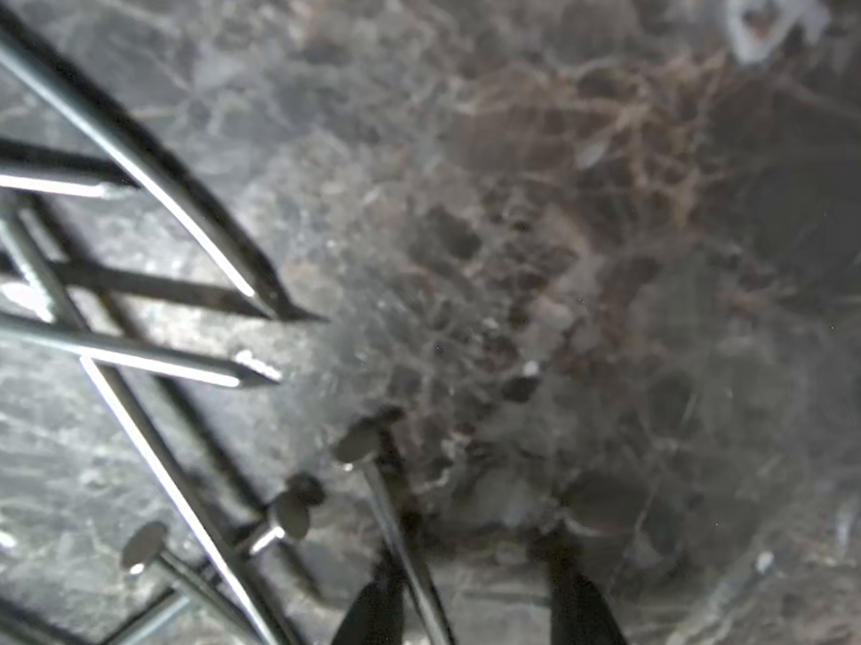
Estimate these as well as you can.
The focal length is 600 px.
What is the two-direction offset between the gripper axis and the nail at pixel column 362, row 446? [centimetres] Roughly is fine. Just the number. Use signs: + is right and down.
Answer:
-2, -3
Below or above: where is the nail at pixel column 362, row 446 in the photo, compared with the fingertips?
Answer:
above
